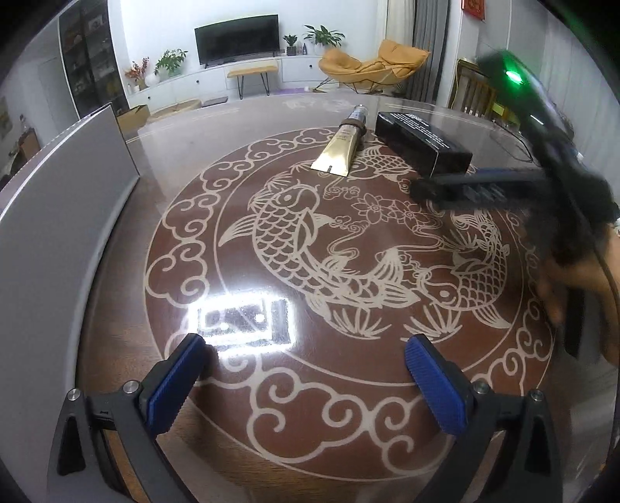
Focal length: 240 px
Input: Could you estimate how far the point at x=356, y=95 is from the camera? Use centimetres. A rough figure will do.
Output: 37 centimetres.
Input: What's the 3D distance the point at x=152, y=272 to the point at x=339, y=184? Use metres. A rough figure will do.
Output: 0.16 metres.
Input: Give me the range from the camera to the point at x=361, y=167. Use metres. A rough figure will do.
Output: 0.21 metres.
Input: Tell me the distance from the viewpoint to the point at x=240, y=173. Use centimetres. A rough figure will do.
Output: 20 centimetres.
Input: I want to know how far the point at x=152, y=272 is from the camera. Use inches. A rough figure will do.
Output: 6 inches.
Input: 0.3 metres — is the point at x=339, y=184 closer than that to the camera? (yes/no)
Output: Yes.
